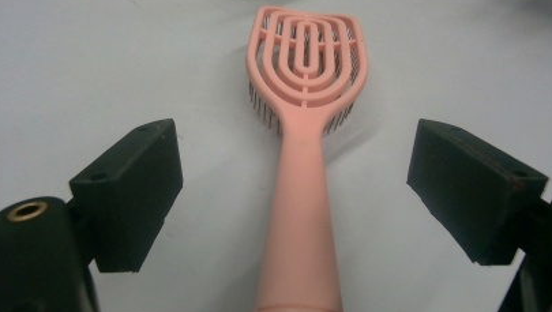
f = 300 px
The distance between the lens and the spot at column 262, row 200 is 154 millimetres.
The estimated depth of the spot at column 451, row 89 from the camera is 227 millimetres.
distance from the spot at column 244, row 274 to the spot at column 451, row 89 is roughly 207 millimetres
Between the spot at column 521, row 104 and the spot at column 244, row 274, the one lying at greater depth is the spot at column 521, row 104.
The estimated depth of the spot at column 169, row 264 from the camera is 130 millimetres.
